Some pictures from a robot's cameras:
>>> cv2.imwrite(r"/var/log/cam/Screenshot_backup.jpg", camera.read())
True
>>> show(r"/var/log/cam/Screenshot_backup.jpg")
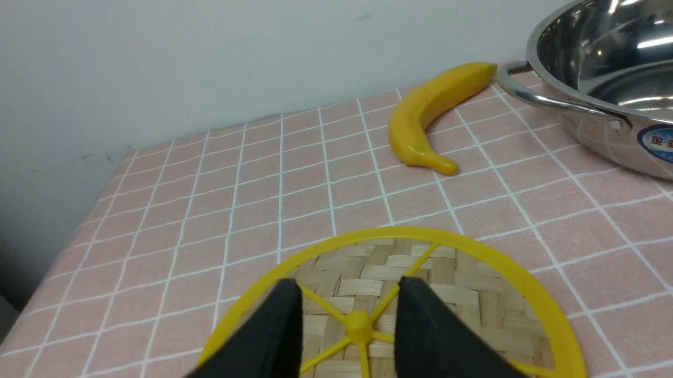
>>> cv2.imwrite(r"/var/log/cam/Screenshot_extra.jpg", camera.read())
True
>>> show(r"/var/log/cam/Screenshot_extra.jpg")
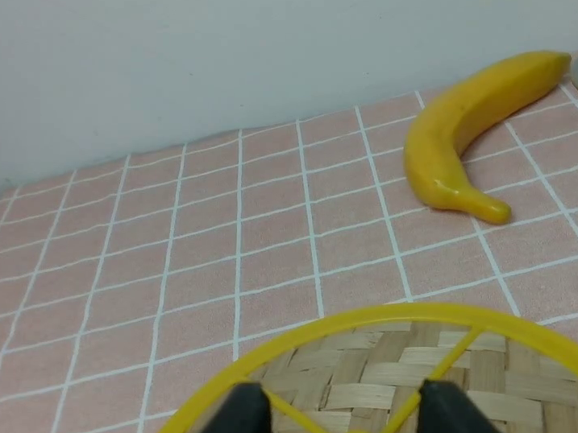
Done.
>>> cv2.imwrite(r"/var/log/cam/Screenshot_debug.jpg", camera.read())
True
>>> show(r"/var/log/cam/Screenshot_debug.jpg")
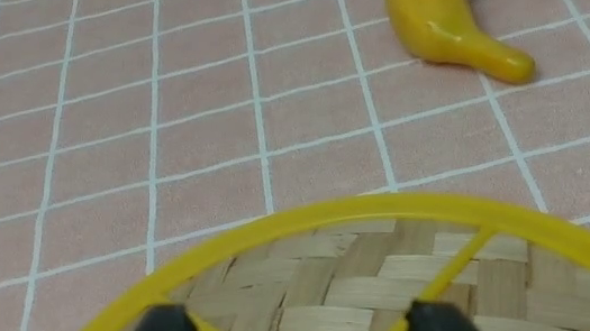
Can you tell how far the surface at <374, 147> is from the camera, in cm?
Estimated at 37.5cm.

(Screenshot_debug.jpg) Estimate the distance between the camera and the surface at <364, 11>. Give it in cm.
45.1cm from the camera.

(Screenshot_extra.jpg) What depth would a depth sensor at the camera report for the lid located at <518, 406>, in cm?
Roughly 26.2cm from the viewpoint.

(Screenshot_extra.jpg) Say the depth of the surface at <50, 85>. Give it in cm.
Looks like 52.5cm.

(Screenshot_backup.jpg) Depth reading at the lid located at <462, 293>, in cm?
Estimated at 27.0cm.

